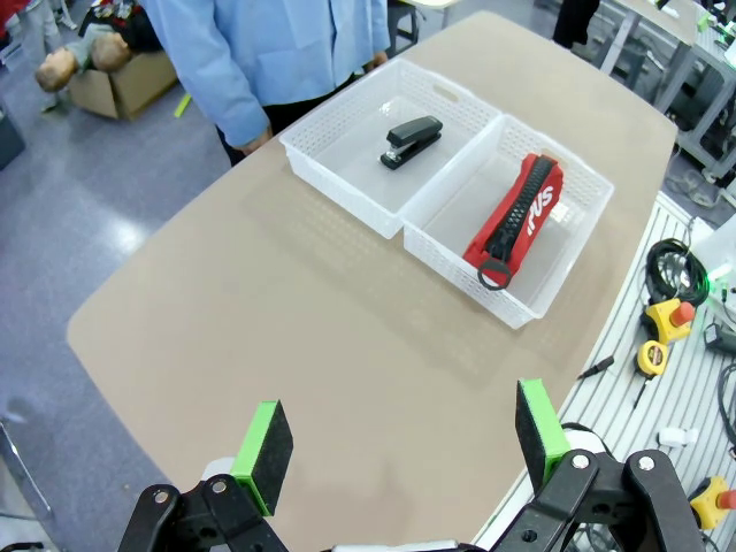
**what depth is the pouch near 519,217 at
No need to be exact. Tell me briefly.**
About 494 mm.

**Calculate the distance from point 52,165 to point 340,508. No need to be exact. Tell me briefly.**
Just about 2460 mm.

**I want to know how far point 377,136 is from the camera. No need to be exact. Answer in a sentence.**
It's about 674 mm away.

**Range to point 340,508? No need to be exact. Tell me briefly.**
About 427 mm from the camera.

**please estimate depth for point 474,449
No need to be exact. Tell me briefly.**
Roughly 465 mm.

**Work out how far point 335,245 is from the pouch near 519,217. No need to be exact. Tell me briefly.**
Around 251 mm.

